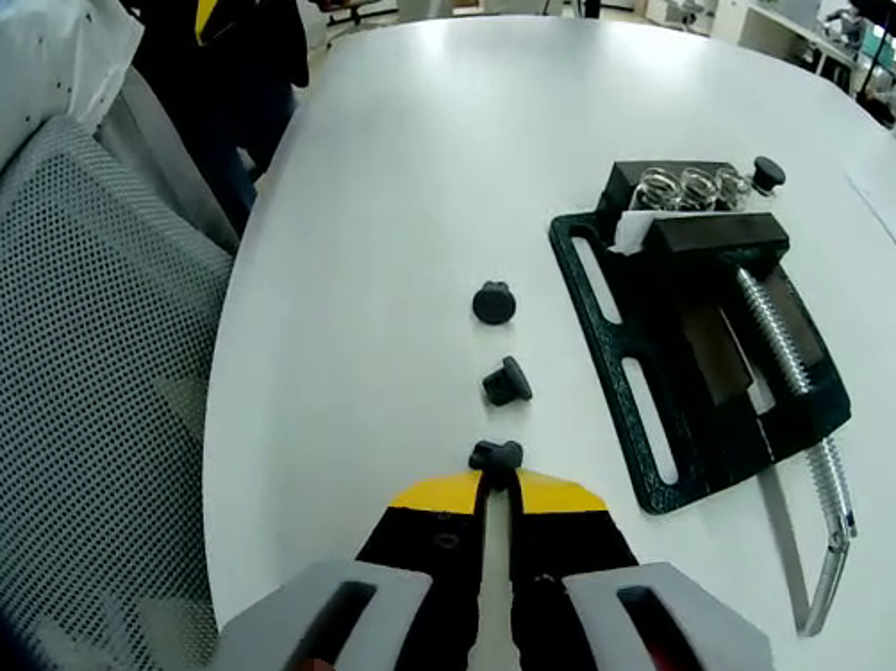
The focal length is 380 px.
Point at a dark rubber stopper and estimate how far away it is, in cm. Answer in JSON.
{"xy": [504, 384], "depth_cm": 13.9}
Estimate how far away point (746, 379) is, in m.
0.121
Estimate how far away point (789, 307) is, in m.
0.137
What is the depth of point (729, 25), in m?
2.371
